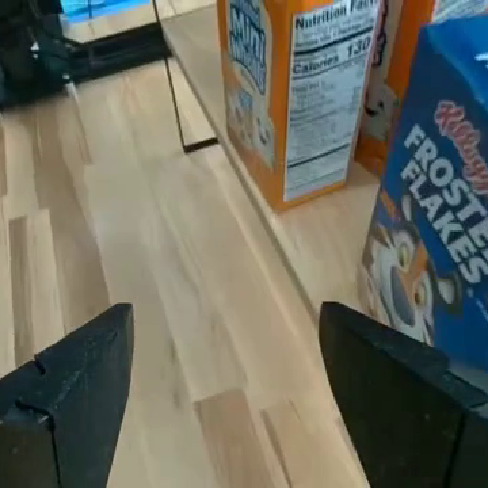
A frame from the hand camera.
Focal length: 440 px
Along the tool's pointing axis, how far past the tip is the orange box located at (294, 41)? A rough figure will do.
0.08 m

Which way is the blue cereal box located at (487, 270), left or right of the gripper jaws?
right

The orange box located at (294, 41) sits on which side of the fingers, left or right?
right

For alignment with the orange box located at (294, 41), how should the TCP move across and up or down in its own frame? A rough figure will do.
0.03 m to the right, 0.07 m up

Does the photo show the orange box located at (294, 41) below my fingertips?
no

